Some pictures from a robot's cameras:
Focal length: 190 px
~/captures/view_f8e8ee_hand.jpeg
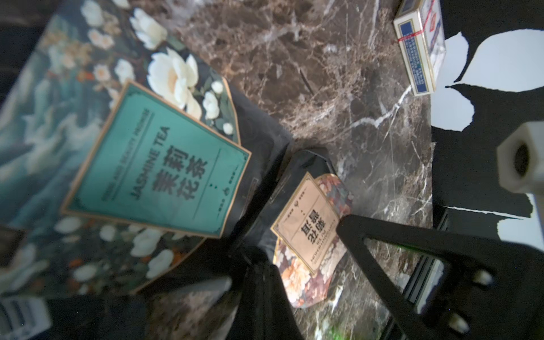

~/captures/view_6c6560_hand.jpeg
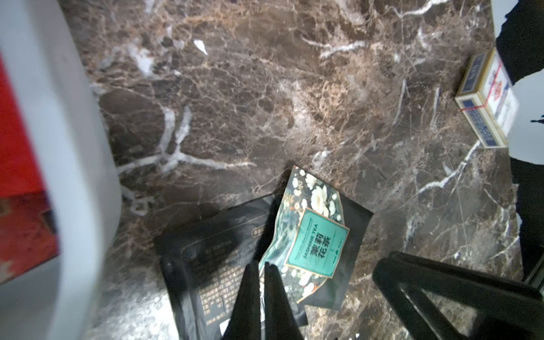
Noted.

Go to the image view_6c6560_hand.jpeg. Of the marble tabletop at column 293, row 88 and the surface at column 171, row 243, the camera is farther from the marble tabletop at column 293, row 88.
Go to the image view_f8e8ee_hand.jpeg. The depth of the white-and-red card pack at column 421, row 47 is 18 centimetres.
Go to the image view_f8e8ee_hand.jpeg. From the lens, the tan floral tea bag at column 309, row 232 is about 10 centimetres away.
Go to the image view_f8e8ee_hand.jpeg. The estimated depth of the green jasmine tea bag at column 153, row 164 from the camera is 6 centimetres.
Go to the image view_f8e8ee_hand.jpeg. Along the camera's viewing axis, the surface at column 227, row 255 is 8 centimetres out.
